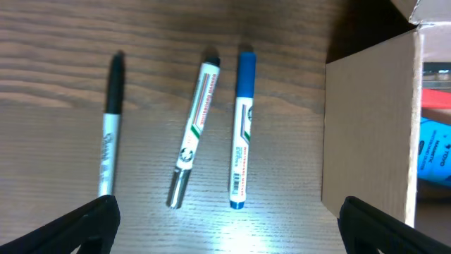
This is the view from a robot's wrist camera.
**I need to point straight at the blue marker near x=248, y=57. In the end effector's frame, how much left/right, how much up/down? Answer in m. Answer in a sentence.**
It's 0.019 m to the right and 0.040 m up in the gripper's frame.

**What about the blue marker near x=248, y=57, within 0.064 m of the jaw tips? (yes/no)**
no

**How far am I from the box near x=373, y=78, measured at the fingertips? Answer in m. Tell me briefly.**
The gap is 0.123 m.

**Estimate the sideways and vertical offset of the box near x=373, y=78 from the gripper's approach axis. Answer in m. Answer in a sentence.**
The gripper should go 0.093 m to the right and 0.037 m up.

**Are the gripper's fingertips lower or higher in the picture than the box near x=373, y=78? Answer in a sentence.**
The gripper's fingertips are lower in the picture.

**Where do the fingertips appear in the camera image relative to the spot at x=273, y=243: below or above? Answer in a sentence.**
In the camera image, the fingertips are above the spot at x=273, y=243.

